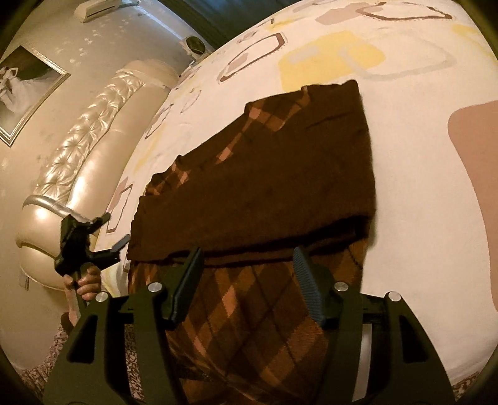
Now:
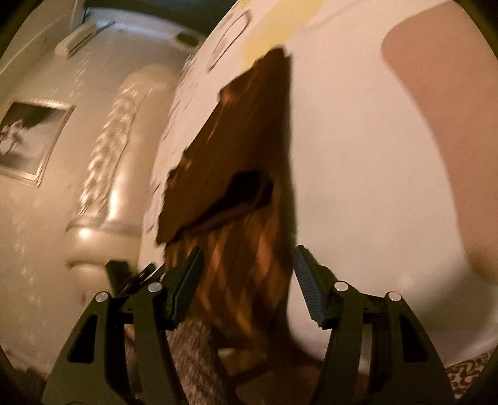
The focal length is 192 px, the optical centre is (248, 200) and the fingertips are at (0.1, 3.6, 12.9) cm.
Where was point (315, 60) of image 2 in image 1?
[386, 112]
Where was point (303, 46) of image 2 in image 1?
[370, 92]
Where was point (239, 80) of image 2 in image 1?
[278, 99]
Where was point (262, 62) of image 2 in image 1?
[329, 90]
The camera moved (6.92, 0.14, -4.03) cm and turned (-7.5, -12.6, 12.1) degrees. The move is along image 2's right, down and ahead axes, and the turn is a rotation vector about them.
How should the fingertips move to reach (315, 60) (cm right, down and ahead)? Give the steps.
In image 1: (386, 112)
Lens distortion: too large to triangulate
Depth ≈ 13.2 cm
Right of the camera ≈ 6.1 cm
Down from the camera ≈ -12.7 cm
From the fingertips = (right, down, depth) − fingertips = (6.1, -12.7, 13.2) − (0.1, 3.6, 12.9) = (6.0, -16.3, 0.3) cm
Between the fingers? no
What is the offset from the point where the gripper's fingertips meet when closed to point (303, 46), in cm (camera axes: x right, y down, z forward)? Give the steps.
In image 1: (370, 92)
Lens distortion: too large to triangulate
Depth ≈ 15.0 cm
Right of the camera ≈ 5.9 cm
Down from the camera ≈ -16.5 cm
From the fingertips = (right, down, depth) − fingertips = (5.9, -16.5, 15.0) − (0.1, 3.6, 12.9) = (5.8, -20.1, 2.1) cm
Between the fingers? no
